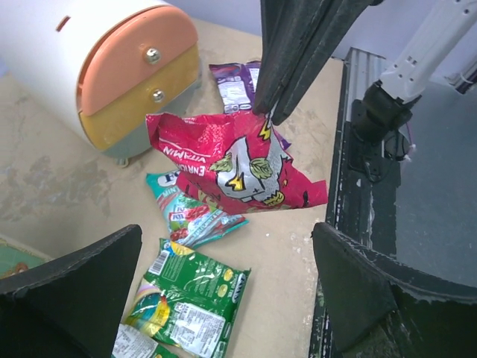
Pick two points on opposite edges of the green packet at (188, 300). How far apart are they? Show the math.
Actual size ~ 14.4 cm
Edge pixels: (141, 282), (235, 318)
Size in pixels = sqrt((235 - 141)**2 + (318 - 282)**2) = 101 px
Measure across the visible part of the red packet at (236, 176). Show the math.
Actual size ~ 4.7 cm
Edge pixels: (235, 113), (238, 213)
Size in pixels = sqrt((238 - 235)**2 + (213 - 113)**2) = 100 px
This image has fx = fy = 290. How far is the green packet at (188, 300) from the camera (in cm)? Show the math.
Distance from the camera = focal length * actual size / size in pixels = 290 * 14.4 / 101 = 41.3 cm
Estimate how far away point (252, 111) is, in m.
0.112
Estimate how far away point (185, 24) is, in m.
0.415
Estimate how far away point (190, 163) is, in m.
0.126
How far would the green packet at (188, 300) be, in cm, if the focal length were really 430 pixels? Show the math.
Distance from the camera = focal length * actual size / size in pixels = 430 * 14.4 / 101 = 61.3 cm
